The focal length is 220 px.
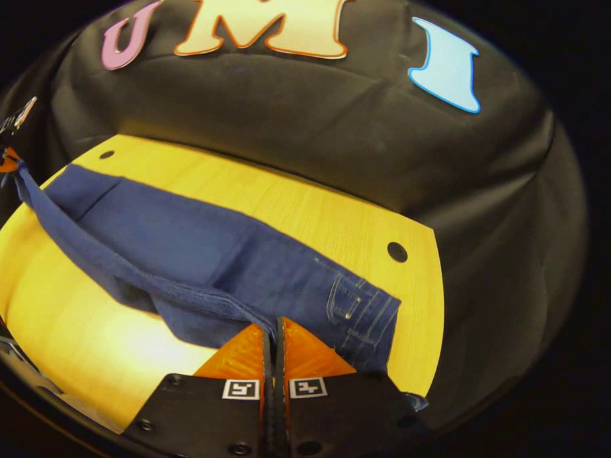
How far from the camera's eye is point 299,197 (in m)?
0.470

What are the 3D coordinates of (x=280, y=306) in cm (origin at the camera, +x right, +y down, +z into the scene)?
(-3.1, 12.1, 27.4)

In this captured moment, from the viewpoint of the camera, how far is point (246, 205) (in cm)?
41.0

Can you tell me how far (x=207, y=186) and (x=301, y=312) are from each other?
34.9cm

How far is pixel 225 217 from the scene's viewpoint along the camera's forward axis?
0.349m

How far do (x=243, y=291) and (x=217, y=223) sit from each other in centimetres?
13.9

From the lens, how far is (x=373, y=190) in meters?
0.469

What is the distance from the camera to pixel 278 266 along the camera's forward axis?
31.9 cm

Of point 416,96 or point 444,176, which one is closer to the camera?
point 416,96

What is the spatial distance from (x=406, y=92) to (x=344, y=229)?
339 mm

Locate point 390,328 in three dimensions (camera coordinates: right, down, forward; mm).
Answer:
(142, 175, 285)

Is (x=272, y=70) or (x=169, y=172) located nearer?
(x=272, y=70)

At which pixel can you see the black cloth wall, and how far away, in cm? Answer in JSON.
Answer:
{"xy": [313, 119], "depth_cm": 35.9}

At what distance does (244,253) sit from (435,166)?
1.412 ft

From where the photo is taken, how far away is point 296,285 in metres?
0.304

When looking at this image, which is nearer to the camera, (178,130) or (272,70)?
(272,70)

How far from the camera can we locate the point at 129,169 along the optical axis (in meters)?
0.400

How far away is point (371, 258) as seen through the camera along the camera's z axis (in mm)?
396

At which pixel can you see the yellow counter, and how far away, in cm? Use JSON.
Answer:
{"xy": [313, 219], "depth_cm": 43.3}
